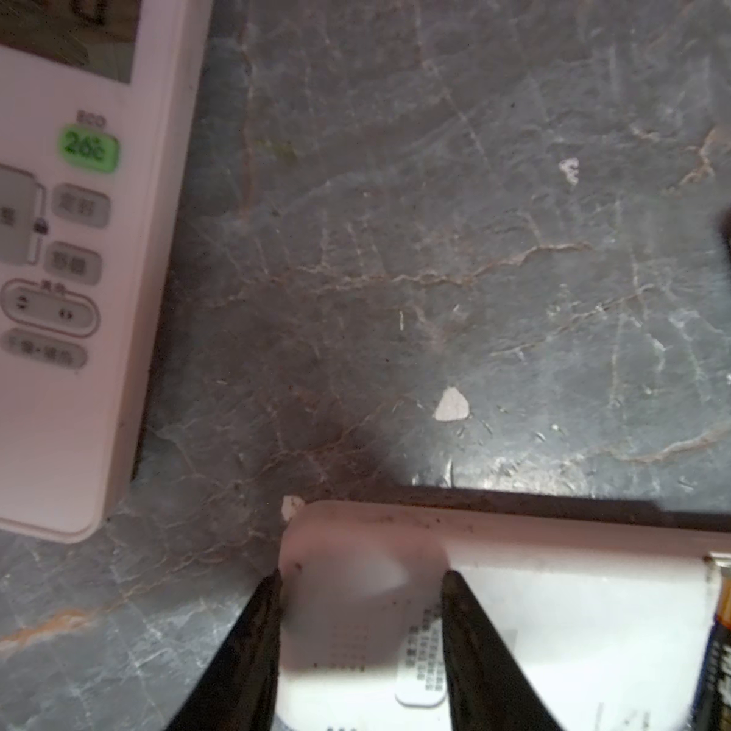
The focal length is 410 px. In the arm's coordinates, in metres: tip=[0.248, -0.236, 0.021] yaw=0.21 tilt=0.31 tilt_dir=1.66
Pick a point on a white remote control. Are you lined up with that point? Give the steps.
White remote control: pixel (27, 105)
Going straight down, the gripper lands at: (357, 596)
Gap right in the image: about -0.061 m
Gap up in the image: about 0.097 m
Image right, in the arm's axes = (cos(yaw), sin(yaw)) = (cos(0.21), sin(0.21)) = (0.978, 0.208)
Image up, in the arm's axes = (-sin(yaw), cos(yaw)) = (-0.208, 0.978)
Move = gap right * image right + gap up * image up = -0.061 * (0.978, 0.208) + 0.097 * (-0.208, 0.978) = (-0.080, 0.082) m
New position = tip + move = (0.248, -0.236) + (-0.080, 0.082) = (0.168, -0.154) m
Length of the move = sqrt((-0.080)^2 + 0.082^2) = 0.115 m
Lined up (within 0.02 m)? 0.115 >= 0.02, so no
